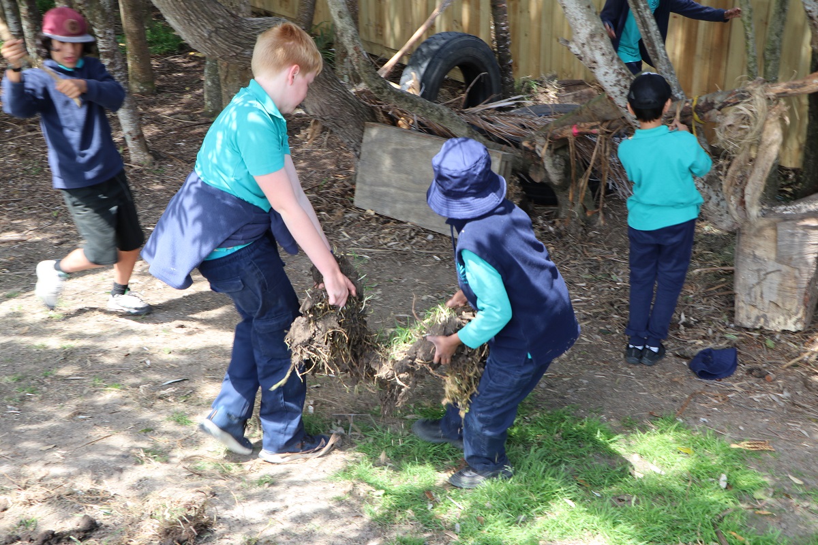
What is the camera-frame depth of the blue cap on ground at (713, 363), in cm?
414.1
